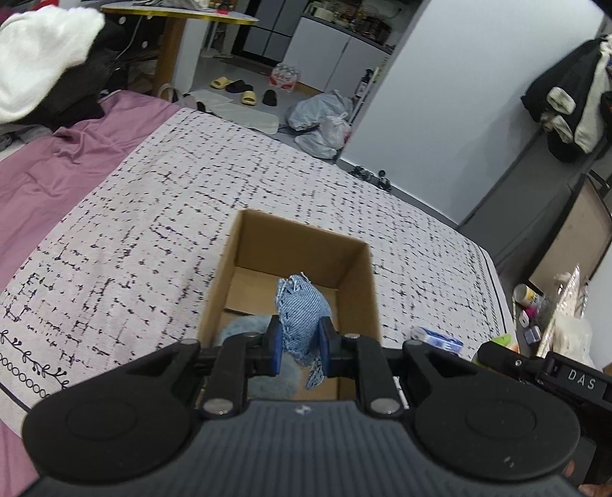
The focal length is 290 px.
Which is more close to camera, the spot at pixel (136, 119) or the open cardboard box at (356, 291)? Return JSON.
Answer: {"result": "open cardboard box at (356, 291)"}
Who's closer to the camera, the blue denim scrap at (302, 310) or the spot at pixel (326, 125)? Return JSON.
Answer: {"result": "blue denim scrap at (302, 310)"}
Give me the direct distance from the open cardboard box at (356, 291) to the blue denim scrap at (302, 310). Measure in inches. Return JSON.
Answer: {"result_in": 7.4}
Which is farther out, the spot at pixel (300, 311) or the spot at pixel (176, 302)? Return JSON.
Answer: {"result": "spot at pixel (176, 302)"}
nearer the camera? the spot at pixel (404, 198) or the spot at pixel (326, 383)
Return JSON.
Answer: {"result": "spot at pixel (326, 383)"}
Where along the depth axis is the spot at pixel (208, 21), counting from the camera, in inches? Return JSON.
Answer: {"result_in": 48.7}
